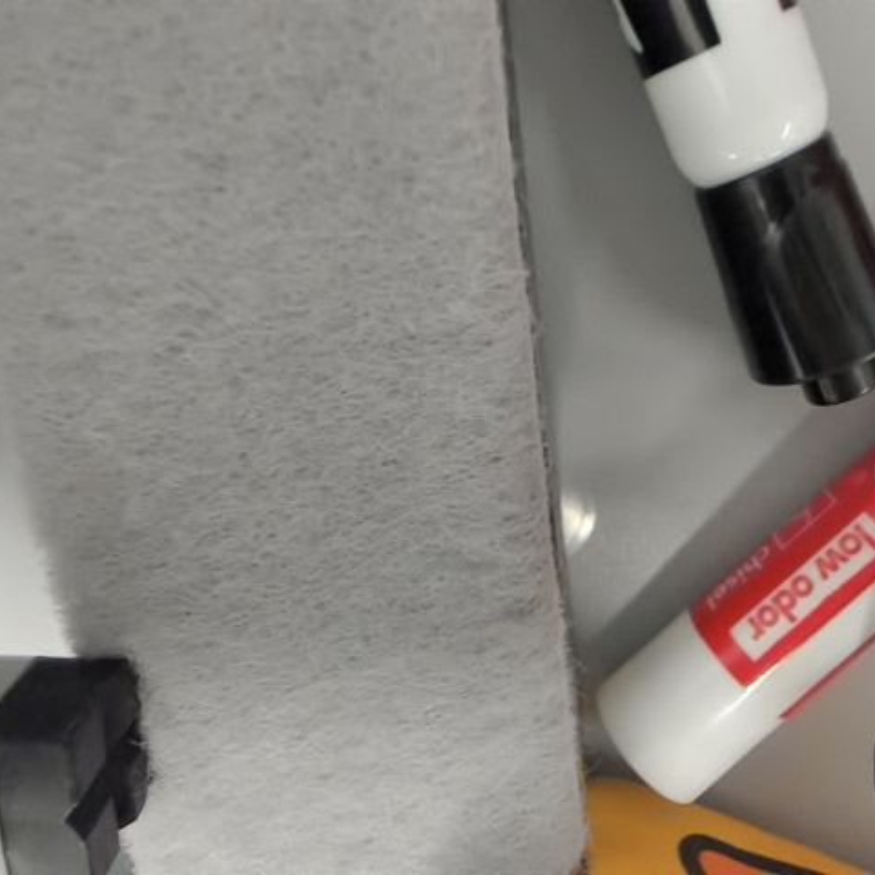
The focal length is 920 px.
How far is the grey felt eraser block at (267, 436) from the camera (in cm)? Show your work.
Physical span ≈ 5.0 cm
Opposite edges: (24, 462), (541, 407)
Span in pixels = √((541 - 24)² + (462 - 407)²) = 520 px
Distance = focal length · physical span / span in pixels = 920 · 5.0 / 520 = 8.8 cm
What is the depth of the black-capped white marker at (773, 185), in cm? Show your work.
Physical span ≈ 1.6 cm
Opposite edges: (701, 212), (845, 160)
Span in pixels = √((845 - 701)² + (212 - 160)²) = 153 px
Distance = focal length · physical span / span in pixels = 920 · 1.6 / 153 = 9.6 cm
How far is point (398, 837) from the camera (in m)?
0.105
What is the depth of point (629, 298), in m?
0.118
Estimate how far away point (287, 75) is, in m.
0.079
